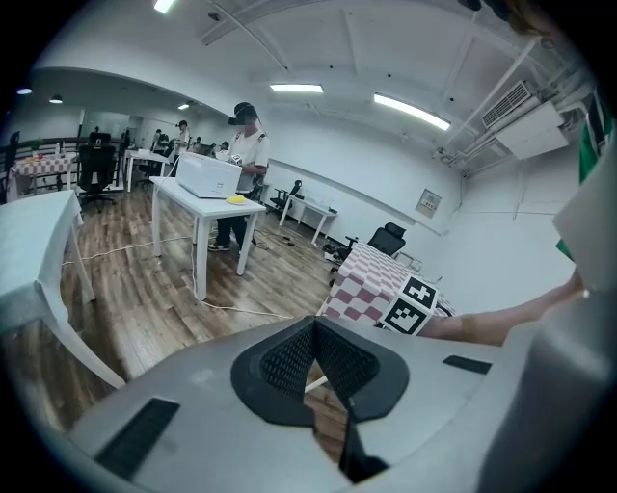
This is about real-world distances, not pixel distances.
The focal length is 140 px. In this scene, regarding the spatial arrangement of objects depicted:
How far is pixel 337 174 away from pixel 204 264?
337.2 cm

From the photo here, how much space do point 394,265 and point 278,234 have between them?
82.81 inches

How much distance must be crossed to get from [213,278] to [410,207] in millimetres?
3767

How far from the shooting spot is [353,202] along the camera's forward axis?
3362 mm

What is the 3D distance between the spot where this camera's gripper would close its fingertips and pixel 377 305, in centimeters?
68.9

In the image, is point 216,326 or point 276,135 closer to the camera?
point 216,326

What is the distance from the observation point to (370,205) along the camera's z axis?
10.609 ft

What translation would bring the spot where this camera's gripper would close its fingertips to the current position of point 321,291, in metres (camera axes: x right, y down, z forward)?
(0.110, 0.501, 1.608)

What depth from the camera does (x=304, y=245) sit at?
276.5 centimetres

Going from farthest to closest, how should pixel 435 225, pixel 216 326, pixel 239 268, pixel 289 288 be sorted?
pixel 435 225
pixel 289 288
pixel 239 268
pixel 216 326

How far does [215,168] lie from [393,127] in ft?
11.74

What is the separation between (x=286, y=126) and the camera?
134.97 inches

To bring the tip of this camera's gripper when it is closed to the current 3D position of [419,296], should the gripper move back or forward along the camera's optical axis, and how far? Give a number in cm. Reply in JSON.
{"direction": "forward", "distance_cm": 8.6}

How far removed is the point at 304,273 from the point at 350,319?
120.8cm

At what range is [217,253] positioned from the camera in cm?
151.3

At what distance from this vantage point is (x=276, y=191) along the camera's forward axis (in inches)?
158.21

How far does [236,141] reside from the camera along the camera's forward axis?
115.0 centimetres

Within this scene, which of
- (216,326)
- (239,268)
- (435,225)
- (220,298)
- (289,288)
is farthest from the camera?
(435,225)

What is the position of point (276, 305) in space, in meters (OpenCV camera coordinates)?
(-0.323, 0.548, 1.251)

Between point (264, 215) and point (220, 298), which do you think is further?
point (264, 215)

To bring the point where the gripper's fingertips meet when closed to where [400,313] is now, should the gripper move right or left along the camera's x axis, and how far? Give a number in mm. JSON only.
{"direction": "right", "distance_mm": 134}

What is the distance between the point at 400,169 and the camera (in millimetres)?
2783

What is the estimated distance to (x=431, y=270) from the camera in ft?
8.42

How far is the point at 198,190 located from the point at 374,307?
3.957ft

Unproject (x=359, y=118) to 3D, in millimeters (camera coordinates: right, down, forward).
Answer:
(1097, -2954, 2664)

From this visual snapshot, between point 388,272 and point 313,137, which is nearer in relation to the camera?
point 388,272

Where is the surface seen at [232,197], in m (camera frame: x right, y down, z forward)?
(-0.552, -0.335, 0.921)
